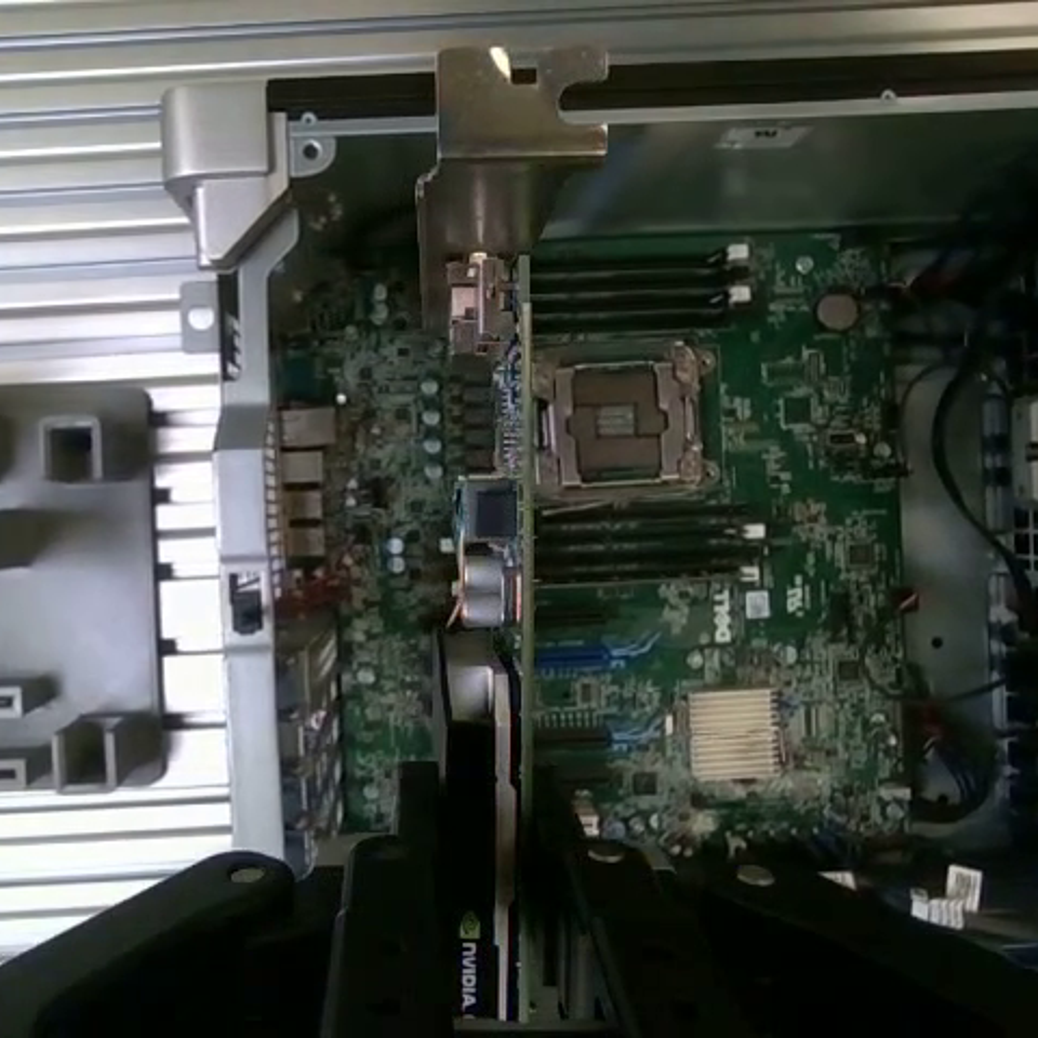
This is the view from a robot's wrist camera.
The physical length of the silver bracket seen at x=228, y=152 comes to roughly 57 mm.
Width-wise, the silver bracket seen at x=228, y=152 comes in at 40 mm.
